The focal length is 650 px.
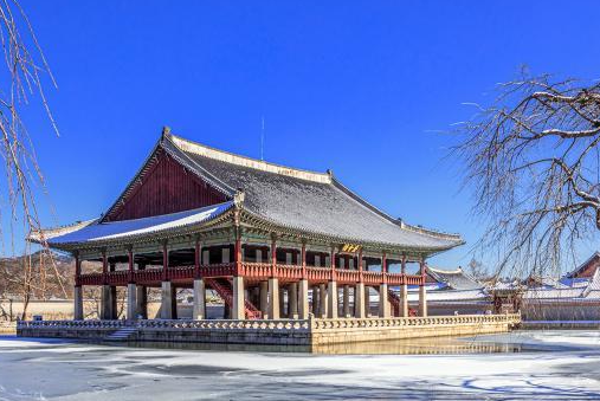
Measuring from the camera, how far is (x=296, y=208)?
129 ft

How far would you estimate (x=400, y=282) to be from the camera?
4169cm

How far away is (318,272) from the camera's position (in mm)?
36488

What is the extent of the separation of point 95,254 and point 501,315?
27508mm

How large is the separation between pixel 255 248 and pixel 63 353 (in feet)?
42.1

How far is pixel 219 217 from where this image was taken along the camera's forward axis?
31.1 metres

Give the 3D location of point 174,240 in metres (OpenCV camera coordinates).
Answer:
(-6.73, 2.20, 35.64)

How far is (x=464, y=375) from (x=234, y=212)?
18.6 m

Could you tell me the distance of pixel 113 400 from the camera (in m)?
11.0

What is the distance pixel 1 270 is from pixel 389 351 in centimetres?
1901

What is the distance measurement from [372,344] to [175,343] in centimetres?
937

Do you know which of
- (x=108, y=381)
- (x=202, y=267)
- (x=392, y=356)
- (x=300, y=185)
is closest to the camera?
(x=108, y=381)

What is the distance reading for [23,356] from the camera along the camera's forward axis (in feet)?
75.7

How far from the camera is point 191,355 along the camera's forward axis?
22960mm

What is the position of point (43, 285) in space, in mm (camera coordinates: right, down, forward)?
(-1272, 428, 3332)

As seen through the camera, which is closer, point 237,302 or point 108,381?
point 108,381

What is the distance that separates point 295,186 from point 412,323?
13113 mm

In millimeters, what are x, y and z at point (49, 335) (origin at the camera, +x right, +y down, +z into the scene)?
(-14614, 7933, 38994)

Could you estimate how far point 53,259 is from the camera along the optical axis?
315 centimetres

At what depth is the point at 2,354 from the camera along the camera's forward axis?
24375mm

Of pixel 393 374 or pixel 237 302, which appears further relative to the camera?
pixel 237 302

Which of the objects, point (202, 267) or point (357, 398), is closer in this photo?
point (357, 398)

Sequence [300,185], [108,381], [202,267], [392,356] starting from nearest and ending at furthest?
[108,381], [392,356], [202,267], [300,185]
